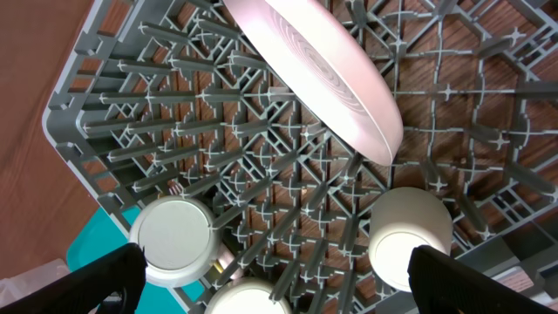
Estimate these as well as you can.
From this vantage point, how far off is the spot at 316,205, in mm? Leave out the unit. 306
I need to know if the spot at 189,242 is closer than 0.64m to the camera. yes
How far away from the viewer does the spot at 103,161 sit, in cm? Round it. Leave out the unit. 41
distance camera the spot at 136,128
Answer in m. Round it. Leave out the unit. 0.36
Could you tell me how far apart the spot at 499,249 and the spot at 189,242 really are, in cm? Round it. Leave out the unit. 33
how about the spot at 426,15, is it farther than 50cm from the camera no
